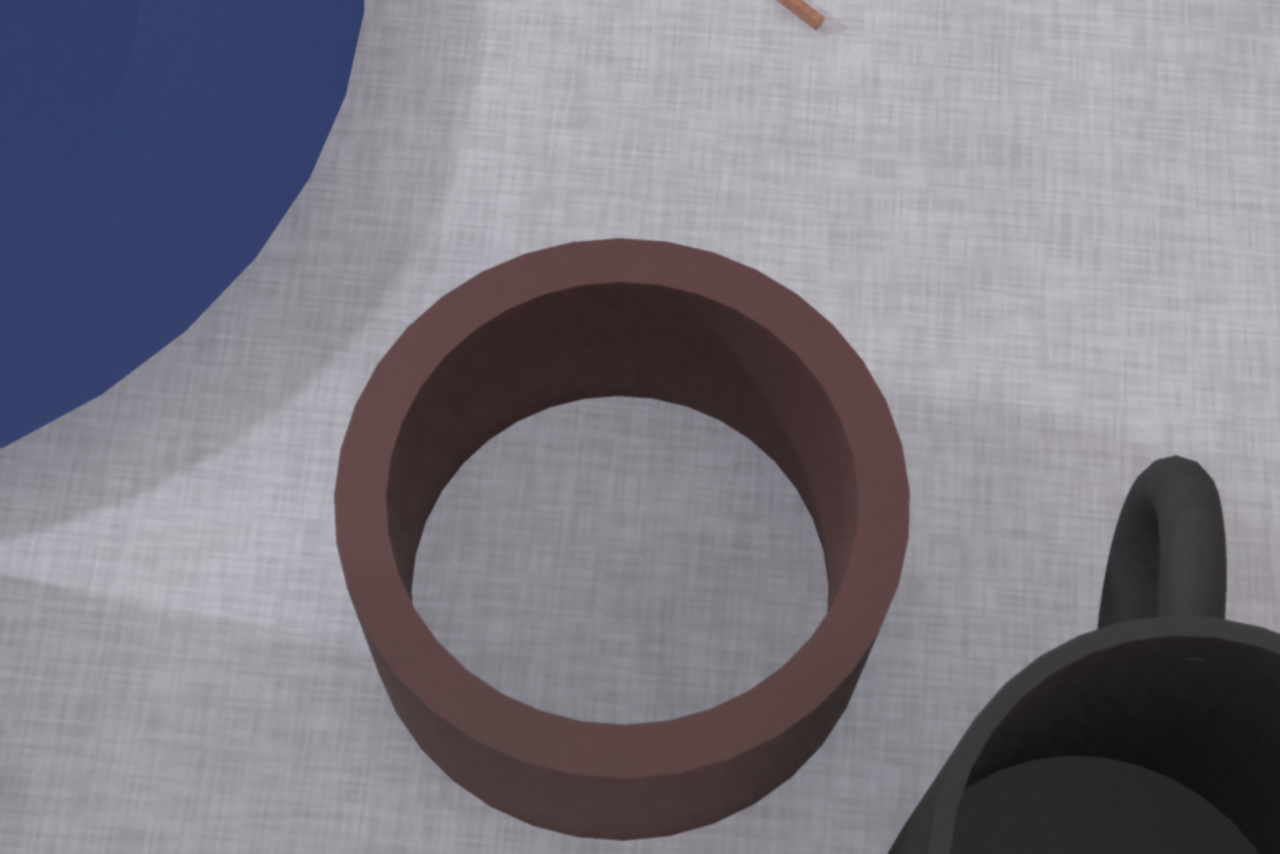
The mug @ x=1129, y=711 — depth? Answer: 0.328 metres.
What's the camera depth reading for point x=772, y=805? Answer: 0.356 metres.
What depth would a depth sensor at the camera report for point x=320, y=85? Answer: 0.395 metres.
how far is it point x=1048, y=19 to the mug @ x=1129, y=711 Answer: 0.160 metres.
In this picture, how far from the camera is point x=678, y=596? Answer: 0.371 metres.
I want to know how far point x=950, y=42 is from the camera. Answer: 0.418 metres.
